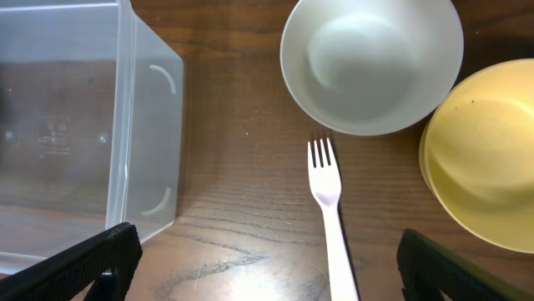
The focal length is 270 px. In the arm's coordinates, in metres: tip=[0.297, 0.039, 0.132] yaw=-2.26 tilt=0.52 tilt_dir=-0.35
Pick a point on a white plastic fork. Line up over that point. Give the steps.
White plastic fork: pixel (325, 179)
Spot straight below the gripper: (295, 199)
Offset right in the image ≈ 0.027 m
Offset up in the image ≈ 0.018 m
Image right, in the arm's axes = (cos(yaw), sin(yaw)) = (cos(-2.26), sin(-2.26)) = (-0.636, -0.772)
Image up, in the arm's axes = (-sin(yaw), cos(yaw)) = (0.772, -0.636)
Move = offset right · image right + offset up · image up = 0.027 · (-0.636, -0.772) + 0.018 · (0.772, -0.636) = (-0.003, -0.032) m
New position = tip + move = (0.297, 0.039) + (-0.003, -0.032) = (0.294, 0.007) m
Length of the move = √((-0.003)² + (-0.032)²) = 0.032 m
Lined up before the move (within 0.02 m)? 0.032 ≥ 0.02, so no
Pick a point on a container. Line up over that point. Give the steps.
Container: pixel (92, 71)
Spot straight below the gripper: (295, 199)
Offset right in the image ≈ -0.208 m
Offset up in the image ≈ 0.123 m
Image right, in the arm's axes = (cos(yaw), sin(yaw)) = (cos(-2.26), sin(-2.26)) = (-0.636, -0.772)
Image up, in the arm's axes = (-sin(yaw), cos(yaw)) = (0.772, -0.636)
Move = offset right · image right + offset up · image up = -0.208 · (-0.636, -0.772) + 0.123 · (0.772, -0.636) = (0.227, 0.082) m
New position = tip + move = (0.297, 0.039) + (0.227, 0.082) = (0.524, 0.121) m
Length of the move = √(0.227² + 0.082²) = 0.241 m
Lined up before the move (within 0.02 m)? 0.241 ≥ 0.02, so no
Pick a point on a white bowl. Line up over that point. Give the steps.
White bowl: pixel (371, 53)
Spot straight below the gripper: (295, 199)
Offset right in the image ≈ 0.065 m
Offset up in the image ≈ 0.124 m
Image right, in the arm's axes = (cos(yaw), sin(yaw)) = (cos(-2.26), sin(-2.26)) = (-0.636, -0.772)
Image up, in the arm's axes = (-sin(yaw), cos(yaw)) = (0.772, -0.636)
Move = offset right · image right + offset up · image up = 0.065 · (-0.636, -0.772) + 0.124 · (0.772, -0.636) = (0.054, -0.129) m
New position = tip + move = (0.297, 0.039) + (0.054, -0.129) = (0.351, -0.090) m
Length of the move = √(0.054² + (-0.129)²) = 0.140 m
Lined up before the move (within 0.02 m)? 0.140 ≥ 0.02, so no
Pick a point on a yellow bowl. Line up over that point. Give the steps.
Yellow bowl: pixel (477, 141)
Spot straight below the gripper: (295, 199)
Offset right in the image ≈ 0.143 m
Offset up in the image ≈ 0.049 m
Image right, in the arm's axes = (cos(yaw), sin(yaw)) = (cos(-2.26), sin(-2.26)) = (-0.636, -0.772)
Image up, in the arm's axes = (-sin(yaw), cos(yaw)) = (0.772, -0.636)
Move = offset right · image right + offset up · image up = 0.143 · (-0.636, -0.772) + 0.049 · (0.772, -0.636) = (-0.053, -0.142) m
New position = tip + move = (0.297, 0.039) + (-0.053, -0.142) = (0.244, -0.103) m
Length of the move = √((-0.053)² + (-0.142)²) = 0.152 m
Lined up before the move (within 0.02 m)? 0.152 ≥ 0.02, so no
